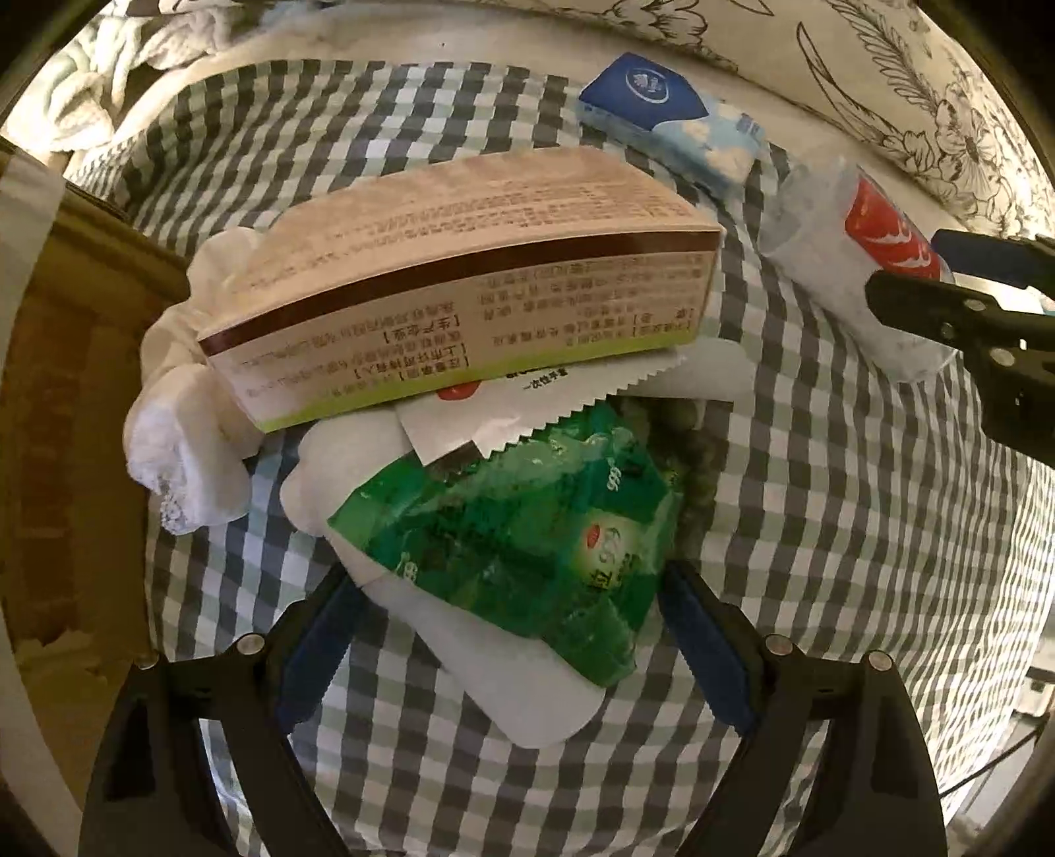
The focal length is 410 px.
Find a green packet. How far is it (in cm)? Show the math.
Location: (547, 536)
Opposite edges: (471, 612), (581, 410)
Apparent size = √((581 - 471)² + (612 - 410)²) = 230 px
Physical size ≈ 4.4 cm
Distance = focal length · physical size / apparent size = 410 · 4.4 / 230 = 7.8 cm
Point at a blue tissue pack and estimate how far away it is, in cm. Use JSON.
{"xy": [610, 108], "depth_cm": 11.2}
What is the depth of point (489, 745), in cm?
10.4
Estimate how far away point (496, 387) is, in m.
0.078
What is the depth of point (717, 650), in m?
0.073
